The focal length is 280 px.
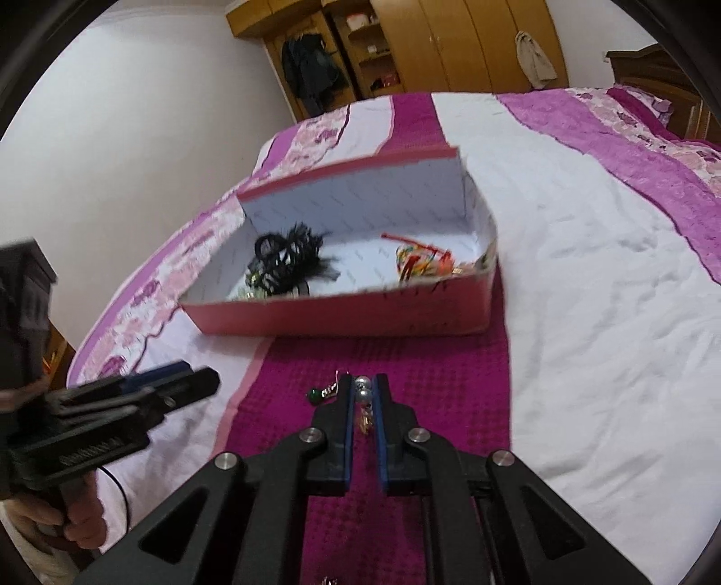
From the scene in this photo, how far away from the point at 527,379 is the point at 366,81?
316.3cm

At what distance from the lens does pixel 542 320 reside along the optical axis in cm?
15.4

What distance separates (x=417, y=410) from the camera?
0.144 meters

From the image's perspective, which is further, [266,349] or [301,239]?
[301,239]

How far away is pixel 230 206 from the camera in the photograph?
2.136 ft

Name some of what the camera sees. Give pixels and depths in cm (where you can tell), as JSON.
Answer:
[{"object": "green earring", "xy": [322, 394], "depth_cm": 16.4}, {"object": "black hair bow", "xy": [289, 259], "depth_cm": 25.9}, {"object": "wardrobe", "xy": [451, 45]}, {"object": "pink shoebox", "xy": [343, 320], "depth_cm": 18.2}]

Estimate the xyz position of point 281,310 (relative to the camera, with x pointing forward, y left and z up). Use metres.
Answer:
(0.187, 0.055, 0.001)

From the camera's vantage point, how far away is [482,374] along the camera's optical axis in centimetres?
14.5

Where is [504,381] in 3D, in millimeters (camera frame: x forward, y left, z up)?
(136, -80, -39)

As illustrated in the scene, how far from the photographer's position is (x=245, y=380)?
0.196m

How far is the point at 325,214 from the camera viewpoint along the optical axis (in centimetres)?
31.0

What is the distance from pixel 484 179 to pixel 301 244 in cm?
27.2

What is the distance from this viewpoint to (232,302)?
19.4cm

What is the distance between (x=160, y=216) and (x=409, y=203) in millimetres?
1837

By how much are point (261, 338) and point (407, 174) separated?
0.684ft

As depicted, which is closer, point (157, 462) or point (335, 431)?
point (335, 431)

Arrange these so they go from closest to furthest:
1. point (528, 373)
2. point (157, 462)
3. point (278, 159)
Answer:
1. point (528, 373)
2. point (157, 462)
3. point (278, 159)

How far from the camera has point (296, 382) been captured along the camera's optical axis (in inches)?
7.18
